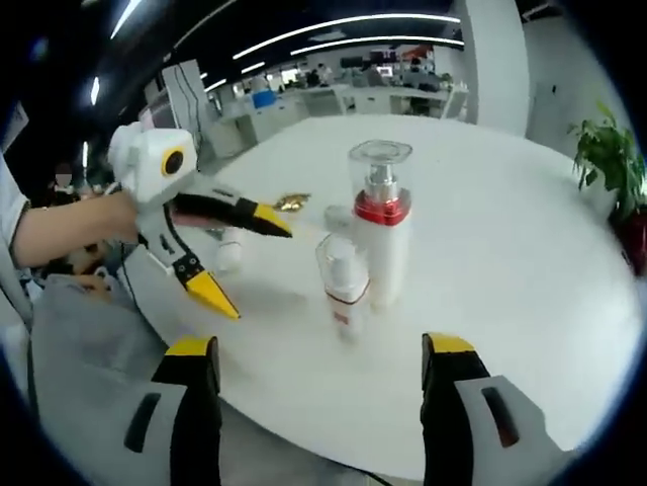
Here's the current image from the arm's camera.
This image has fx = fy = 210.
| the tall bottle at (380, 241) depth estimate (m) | 0.155 |
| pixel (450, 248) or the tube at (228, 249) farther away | tube at (228, 249) |
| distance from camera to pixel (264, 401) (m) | 0.168 |
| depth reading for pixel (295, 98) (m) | 2.338 |
